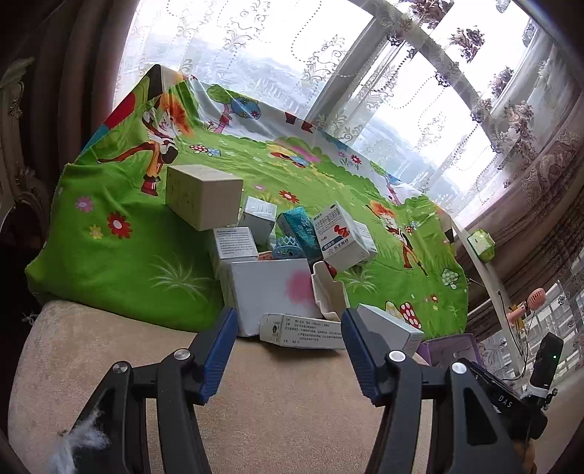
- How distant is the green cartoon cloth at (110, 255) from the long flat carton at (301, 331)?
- about 19.7 cm
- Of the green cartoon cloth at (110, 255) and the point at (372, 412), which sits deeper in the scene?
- the green cartoon cloth at (110, 255)
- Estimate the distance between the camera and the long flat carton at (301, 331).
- about 16.5 cm
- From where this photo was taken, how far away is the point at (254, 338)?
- about 18.1 cm
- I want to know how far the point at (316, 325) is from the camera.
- about 17.3 cm
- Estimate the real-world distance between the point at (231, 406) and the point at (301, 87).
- about 74.5 cm
